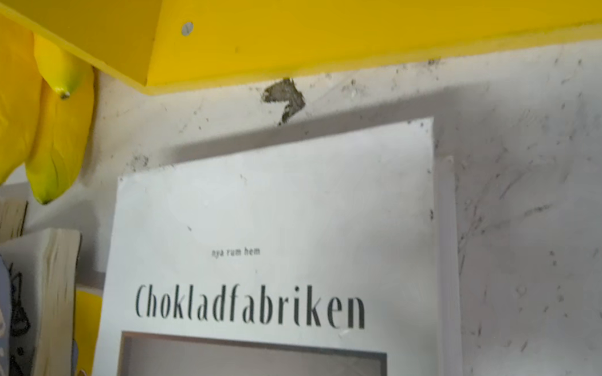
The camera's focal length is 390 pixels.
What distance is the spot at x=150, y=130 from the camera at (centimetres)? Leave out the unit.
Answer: 29.4
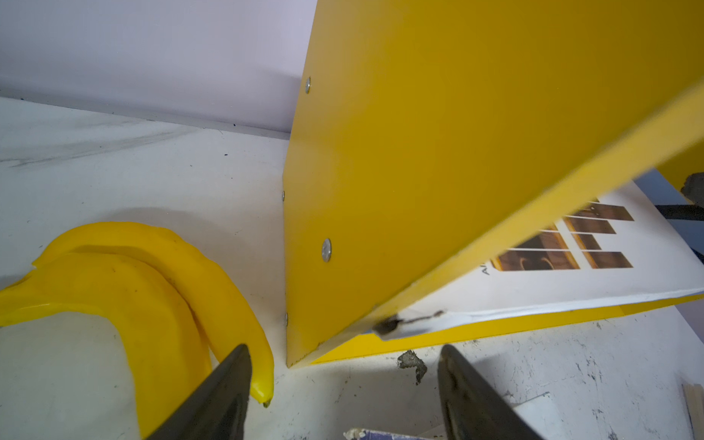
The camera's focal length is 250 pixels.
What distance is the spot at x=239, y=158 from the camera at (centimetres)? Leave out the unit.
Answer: 30.7
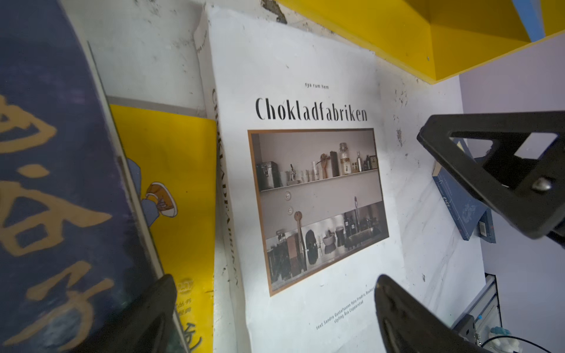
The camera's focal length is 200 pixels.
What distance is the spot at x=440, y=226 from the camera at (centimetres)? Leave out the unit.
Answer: 38.2
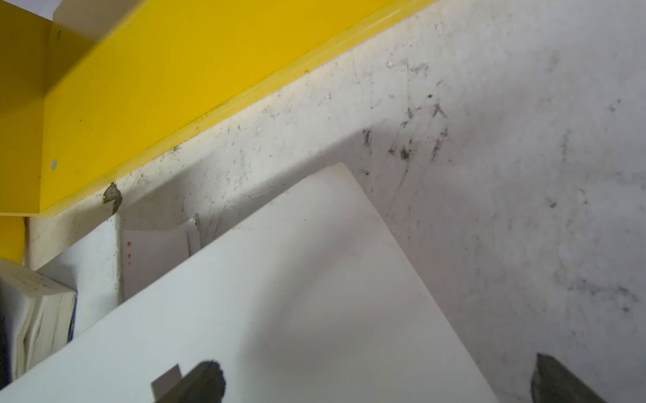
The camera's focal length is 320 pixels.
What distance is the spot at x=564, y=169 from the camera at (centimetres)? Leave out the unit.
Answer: 10.0
